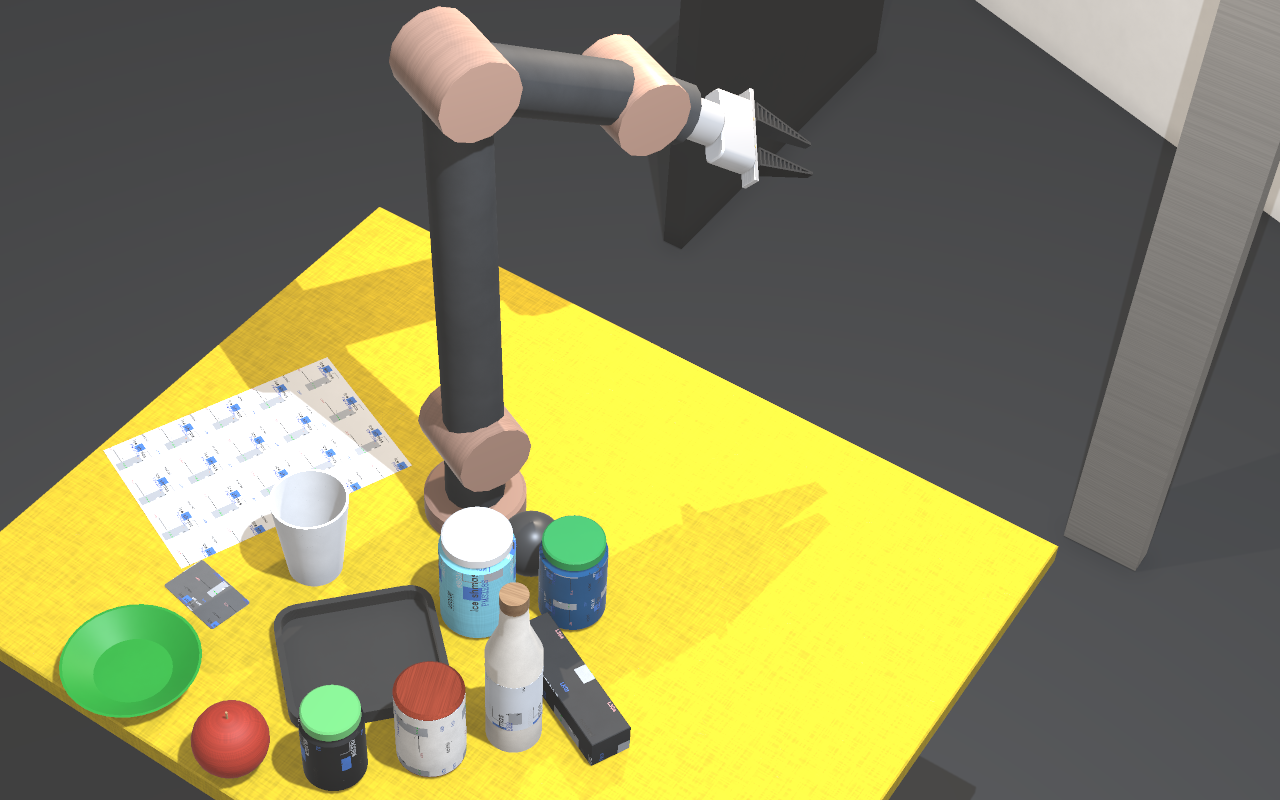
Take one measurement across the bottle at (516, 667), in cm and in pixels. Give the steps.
Physical size: about 5.8 cm
Endpoints: (485, 667), (542, 667)
Size in pixels = 542 - 485 = 57 px
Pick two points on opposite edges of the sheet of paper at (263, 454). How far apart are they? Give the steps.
Physical size: about 29.4 cm
Endpoints: (142, 509), (366, 409)
Size in pixels = sqrt((366 - 142)^2 + (509 - 409)^2) = 245 px
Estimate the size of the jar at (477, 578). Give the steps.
Physical size: about 14.9 cm
Endpoints: (477, 507), (477, 637)
Size in pixels = 637 - 507 = 130 px
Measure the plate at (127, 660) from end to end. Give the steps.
Physical size: about 15.0 cm
Endpoints: (59, 672), (201, 649)
Size in pixels = sqrt((201 - 59)^2 + (672 - 649)^2) = 144 px
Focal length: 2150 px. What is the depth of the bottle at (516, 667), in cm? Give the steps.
Depth = focal length * physical size / size in pixels = 2150 * 5.8 / 57 = 218.8 cm
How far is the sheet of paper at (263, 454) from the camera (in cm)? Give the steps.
Depth = focal length * physical size / size in pixels = 2150 * 29.4 / 245 = 258.0 cm
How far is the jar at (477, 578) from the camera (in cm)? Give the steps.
Depth = focal length * physical size / size in pixels = 2150 * 14.9 / 130 = 246.4 cm
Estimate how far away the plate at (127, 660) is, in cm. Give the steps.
Depth = focal length * physical size / size in pixels = 2150 * 15.0 / 144 = 224.0 cm
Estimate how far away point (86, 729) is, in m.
3.330
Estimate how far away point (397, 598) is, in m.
2.396
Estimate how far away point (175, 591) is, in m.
2.397
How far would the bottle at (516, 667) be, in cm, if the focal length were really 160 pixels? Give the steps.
Depth = focal length * physical size / size in pixels = 160 * 5.8 / 57 = 16.3 cm
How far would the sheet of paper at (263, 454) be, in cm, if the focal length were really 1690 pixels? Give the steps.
Depth = focal length * physical size / size in pixels = 1690 * 29.4 / 245 = 202.8 cm
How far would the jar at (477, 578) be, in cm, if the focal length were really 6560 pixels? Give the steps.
Depth = focal length * physical size / size in pixels = 6560 * 14.9 / 130 = 751.9 cm
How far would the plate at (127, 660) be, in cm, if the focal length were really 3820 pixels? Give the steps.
Depth = focal length * physical size / size in pixels = 3820 * 15.0 / 144 = 397.9 cm
